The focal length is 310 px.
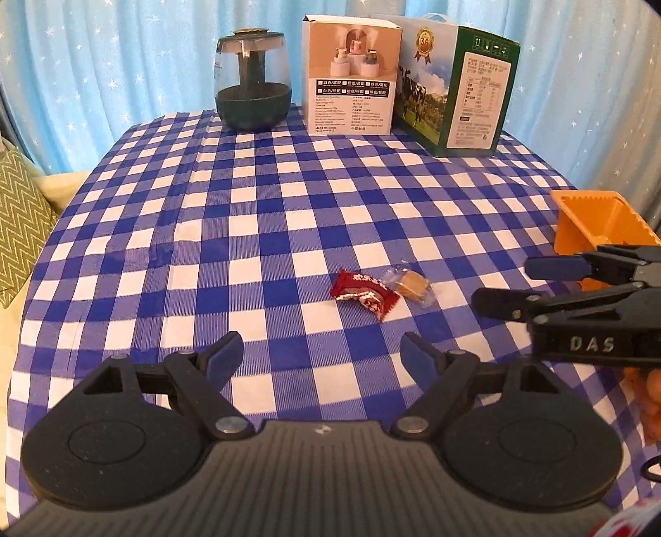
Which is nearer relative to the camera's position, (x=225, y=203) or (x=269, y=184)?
(x=225, y=203)

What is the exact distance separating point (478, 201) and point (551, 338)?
0.900 ft

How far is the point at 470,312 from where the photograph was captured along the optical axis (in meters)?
0.23

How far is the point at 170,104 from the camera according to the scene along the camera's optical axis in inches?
27.09

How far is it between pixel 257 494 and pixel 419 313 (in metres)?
0.21

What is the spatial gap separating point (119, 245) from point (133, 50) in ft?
2.21

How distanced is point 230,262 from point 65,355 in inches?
6.77

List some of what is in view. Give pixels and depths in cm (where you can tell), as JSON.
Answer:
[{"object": "white humidifier box", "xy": [350, 76], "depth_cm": 38.1}, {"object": "green milk carton", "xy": [463, 88], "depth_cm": 33.5}, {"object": "zigzag cushion", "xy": [18, 223]}, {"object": "dark green glass-domed jar", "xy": [252, 81]}]

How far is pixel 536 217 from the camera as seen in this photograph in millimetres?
328

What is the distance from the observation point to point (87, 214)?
298 millimetres

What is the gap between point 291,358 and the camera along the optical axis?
20.4cm

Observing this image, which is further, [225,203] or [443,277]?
[225,203]

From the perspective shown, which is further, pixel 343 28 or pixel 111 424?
pixel 343 28

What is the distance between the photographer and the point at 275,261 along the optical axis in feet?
0.86

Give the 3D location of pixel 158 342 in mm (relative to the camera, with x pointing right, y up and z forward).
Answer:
(-122, -61, 203)

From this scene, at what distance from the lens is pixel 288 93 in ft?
1.41

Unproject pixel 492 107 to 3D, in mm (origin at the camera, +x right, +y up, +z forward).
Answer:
(251, 226, 363)

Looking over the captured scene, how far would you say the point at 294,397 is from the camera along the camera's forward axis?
7.28 inches
